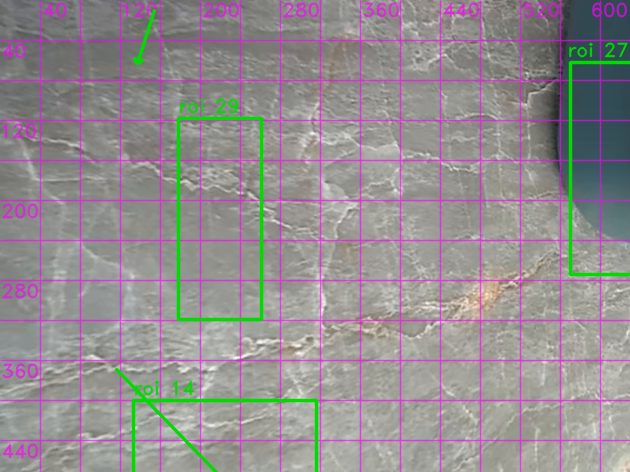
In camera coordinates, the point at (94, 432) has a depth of 20.6 centimeters.
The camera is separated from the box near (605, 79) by 20.4 centimeters.
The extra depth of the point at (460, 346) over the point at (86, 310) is 3.7 centimeters.
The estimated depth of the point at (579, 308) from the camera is 25.5 centimeters.
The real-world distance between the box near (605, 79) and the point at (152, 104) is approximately 14.3 centimeters.
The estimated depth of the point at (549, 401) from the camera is 25.4 centimeters.
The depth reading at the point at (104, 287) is 20.3 centimeters.
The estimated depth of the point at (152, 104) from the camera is 20.1 centimeters.
